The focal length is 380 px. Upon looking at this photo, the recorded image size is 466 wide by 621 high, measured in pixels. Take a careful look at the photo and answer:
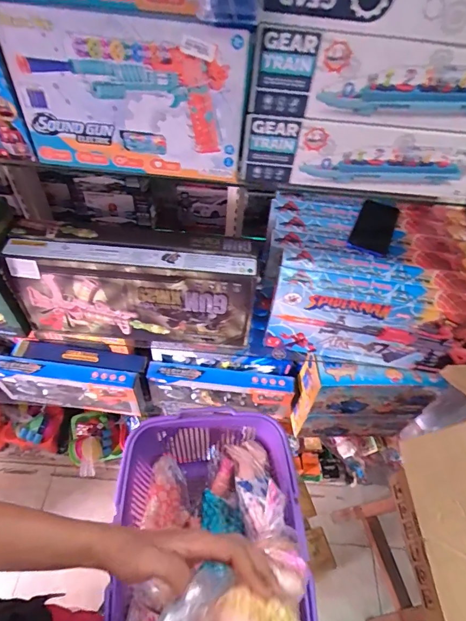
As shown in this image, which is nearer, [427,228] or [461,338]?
[461,338]

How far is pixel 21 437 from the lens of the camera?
125.3 cm

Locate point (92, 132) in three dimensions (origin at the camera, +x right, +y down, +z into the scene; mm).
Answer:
(-163, -206, 442)

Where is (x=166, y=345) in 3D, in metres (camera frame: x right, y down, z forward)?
(-0.141, 0.075, 0.804)

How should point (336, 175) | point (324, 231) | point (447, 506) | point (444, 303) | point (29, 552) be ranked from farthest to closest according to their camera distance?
point (324, 231)
point (444, 303)
point (447, 506)
point (336, 175)
point (29, 552)

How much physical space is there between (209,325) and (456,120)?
49.1cm

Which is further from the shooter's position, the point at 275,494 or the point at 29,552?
the point at 275,494

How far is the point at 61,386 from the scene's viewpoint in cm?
93.0

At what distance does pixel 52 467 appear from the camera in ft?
4.526

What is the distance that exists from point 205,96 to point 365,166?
0.203 metres

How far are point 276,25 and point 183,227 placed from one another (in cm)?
69.5

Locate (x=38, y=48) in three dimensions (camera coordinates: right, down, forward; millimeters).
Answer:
(-196, -263, 385)

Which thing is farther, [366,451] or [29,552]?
[366,451]

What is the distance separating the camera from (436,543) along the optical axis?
548 millimetres

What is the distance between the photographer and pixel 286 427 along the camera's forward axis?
1.342 metres

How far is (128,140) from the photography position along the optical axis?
44.6 centimetres

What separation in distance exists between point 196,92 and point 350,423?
0.810 metres

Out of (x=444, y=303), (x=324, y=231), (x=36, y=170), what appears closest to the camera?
(x=444, y=303)

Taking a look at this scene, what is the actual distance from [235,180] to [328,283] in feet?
0.916

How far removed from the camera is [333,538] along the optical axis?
1333mm

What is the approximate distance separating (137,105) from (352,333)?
1.749 feet

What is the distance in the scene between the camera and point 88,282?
26.44 inches

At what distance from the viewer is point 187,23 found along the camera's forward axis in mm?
348
